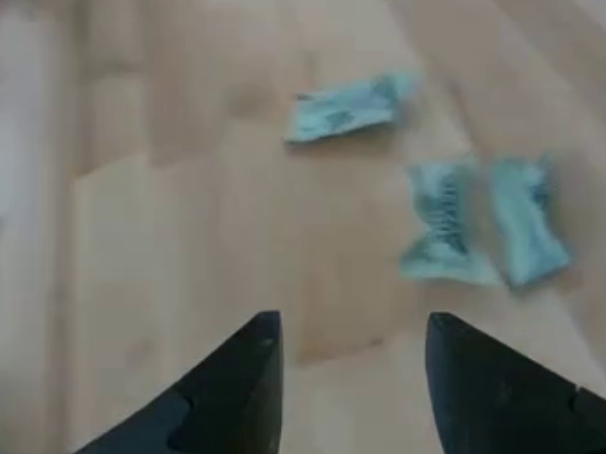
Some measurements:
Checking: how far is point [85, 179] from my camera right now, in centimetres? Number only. 29.4
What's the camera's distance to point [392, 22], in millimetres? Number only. 283
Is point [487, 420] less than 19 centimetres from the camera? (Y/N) Y
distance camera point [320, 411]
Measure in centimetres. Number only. 18.7
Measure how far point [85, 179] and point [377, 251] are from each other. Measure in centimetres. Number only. 16.2
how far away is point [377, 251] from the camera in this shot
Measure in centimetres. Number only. 21.3
